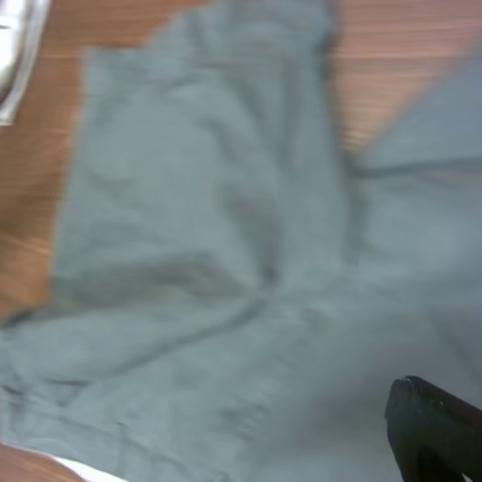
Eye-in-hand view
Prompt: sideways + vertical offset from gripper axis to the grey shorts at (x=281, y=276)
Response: Right: 7.8 cm, down: 10.3 cm.

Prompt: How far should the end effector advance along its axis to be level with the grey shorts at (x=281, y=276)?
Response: ~23.8 cm.

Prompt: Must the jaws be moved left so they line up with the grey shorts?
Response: No.

